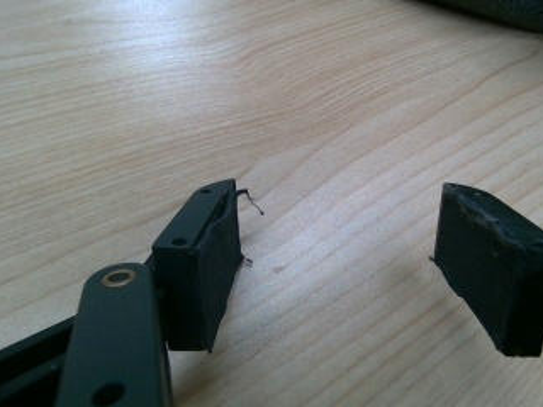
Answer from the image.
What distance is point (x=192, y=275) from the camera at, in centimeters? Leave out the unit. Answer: 6.5
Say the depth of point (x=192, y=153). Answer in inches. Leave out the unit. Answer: 4.9
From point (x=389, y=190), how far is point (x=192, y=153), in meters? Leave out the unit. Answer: 0.068
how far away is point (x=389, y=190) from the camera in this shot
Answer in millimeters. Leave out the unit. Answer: 123
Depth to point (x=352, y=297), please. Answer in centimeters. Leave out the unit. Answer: 10.4
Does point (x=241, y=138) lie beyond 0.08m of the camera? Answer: yes
